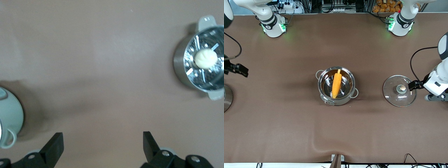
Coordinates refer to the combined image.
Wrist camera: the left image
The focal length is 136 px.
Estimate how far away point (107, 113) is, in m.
0.572
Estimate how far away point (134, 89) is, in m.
0.562
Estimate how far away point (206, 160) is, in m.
0.095
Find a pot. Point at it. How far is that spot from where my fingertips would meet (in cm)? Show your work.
Where the fingertips would meet: at (104, 133), depth ≈ 16.4 cm
Pot: at (8, 121), depth ≈ 45.1 cm
Forward = object depth - fingertip depth = 45.1 - 16.4 = 28.7 cm
Right of the fingertips ≈ -33.9 cm
Down from the fingertips ≈ 6.4 cm
Straight-line distance = √(forward² + right² + down²) = √(28.7² + (-33.9)² + 6.4²) = 44.9 cm
